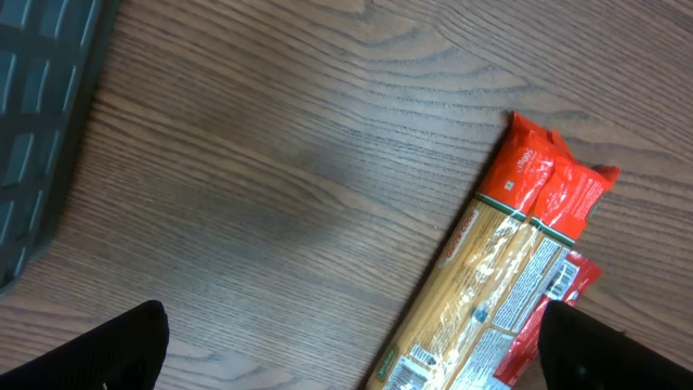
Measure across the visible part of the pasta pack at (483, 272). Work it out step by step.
Physical size ~ 8.3 cm
Endpoints: (443, 250), (537, 302)
Size in the image = sqrt((537 - 443)**2 + (302 - 250)**2) = 107 px
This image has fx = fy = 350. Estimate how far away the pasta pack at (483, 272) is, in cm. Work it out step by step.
Distance from the camera = focal length * physical size / size in the image = 350 * 8.3 / 107 = 27.1 cm
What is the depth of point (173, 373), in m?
0.28
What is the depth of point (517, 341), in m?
0.29
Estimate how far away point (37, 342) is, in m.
0.27
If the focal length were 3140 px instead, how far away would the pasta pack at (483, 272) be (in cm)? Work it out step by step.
Distance from the camera = focal length * physical size / size in the image = 3140 * 8.3 / 107 = 243.6 cm
